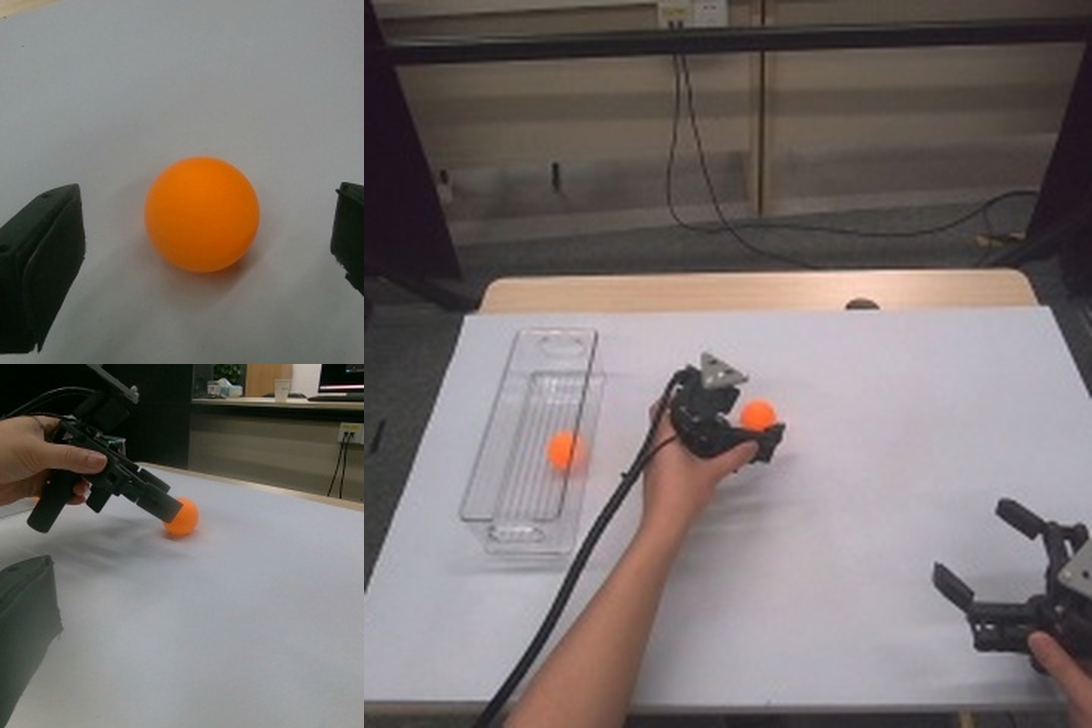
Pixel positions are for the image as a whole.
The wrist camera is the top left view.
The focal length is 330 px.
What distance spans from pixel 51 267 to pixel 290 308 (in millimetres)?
87

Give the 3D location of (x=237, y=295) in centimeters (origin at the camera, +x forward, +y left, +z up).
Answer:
(12.1, -2.0, -4.1)

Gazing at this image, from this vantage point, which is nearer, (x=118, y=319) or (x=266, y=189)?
(x=118, y=319)

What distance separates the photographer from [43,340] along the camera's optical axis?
6.9cm

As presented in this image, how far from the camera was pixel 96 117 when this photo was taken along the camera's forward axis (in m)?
0.166

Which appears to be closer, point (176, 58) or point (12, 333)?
point (12, 333)

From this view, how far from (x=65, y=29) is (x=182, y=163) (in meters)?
0.152

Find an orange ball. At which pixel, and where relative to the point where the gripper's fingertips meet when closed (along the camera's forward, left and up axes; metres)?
(202, 213), offset (-0.013, 0.001, -0.002)

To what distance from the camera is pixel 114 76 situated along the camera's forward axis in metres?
0.184

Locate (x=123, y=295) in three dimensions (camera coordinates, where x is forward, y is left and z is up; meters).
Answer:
(0.118, 0.021, -0.041)

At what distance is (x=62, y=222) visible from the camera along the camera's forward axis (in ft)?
0.262

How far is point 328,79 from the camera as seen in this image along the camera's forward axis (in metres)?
0.196

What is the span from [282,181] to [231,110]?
49 mm

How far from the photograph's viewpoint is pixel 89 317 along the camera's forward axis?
4.43 inches

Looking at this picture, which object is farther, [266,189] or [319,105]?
[319,105]

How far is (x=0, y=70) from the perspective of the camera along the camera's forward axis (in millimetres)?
181

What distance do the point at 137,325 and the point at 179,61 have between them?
0.148m

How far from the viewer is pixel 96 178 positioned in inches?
5.72
